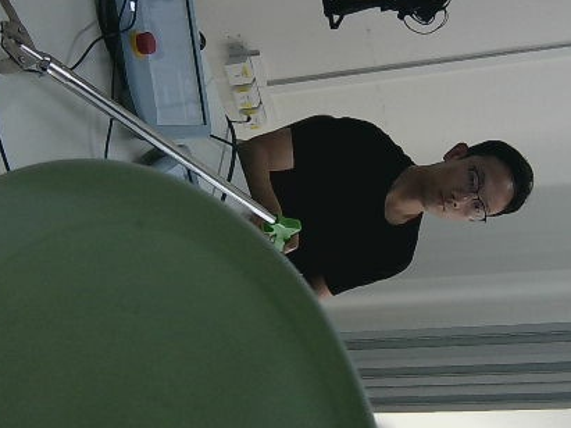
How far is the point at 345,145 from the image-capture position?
152.3cm

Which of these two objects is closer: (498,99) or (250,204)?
(250,204)

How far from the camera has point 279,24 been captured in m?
2.281

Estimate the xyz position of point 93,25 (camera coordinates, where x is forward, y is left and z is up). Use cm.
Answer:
(80.8, 23.6, 23.3)

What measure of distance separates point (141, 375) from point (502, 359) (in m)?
0.280

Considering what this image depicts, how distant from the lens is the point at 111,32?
0.825m

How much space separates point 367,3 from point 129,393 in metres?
0.978

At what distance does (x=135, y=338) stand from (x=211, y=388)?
3.0cm

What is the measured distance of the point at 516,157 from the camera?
1.459 metres

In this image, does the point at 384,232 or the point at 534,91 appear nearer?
the point at 384,232

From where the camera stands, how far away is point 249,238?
0.194m

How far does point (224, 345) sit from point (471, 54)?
218.2 cm

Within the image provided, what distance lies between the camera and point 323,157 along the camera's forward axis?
1.514 meters

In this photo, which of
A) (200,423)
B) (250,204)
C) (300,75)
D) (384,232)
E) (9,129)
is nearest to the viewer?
(200,423)

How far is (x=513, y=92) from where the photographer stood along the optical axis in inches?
87.82

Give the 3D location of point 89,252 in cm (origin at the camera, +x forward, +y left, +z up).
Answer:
(21.5, 6.3, -1.2)

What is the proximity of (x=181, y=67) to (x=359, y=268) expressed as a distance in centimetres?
81.2

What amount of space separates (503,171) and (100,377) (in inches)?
53.01

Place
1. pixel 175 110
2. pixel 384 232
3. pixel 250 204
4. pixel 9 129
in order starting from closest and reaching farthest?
1. pixel 9 129
2. pixel 175 110
3. pixel 250 204
4. pixel 384 232

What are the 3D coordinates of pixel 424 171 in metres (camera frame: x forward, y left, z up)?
(1.520, -0.332, 0.101)

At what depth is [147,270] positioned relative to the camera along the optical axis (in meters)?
0.211

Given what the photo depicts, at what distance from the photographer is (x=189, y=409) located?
207mm
